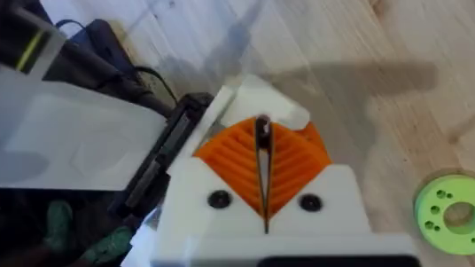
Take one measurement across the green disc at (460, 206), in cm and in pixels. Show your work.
Real span ≈ 9.0 cm
Edges: (460, 175), (460, 254)
Apparent span = 254 - 175 = 79 px
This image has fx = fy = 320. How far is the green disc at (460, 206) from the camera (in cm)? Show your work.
Depth = focal length * real span / apparent span = 320 * 9.0 / 79 = 36.5 cm
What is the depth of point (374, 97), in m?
0.38
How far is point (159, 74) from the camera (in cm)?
41.9
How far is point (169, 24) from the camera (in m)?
0.41
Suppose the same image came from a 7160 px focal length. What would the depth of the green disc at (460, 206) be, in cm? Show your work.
Depth = focal length * real span / apparent span = 7160 * 9.0 / 79 = 815.7 cm
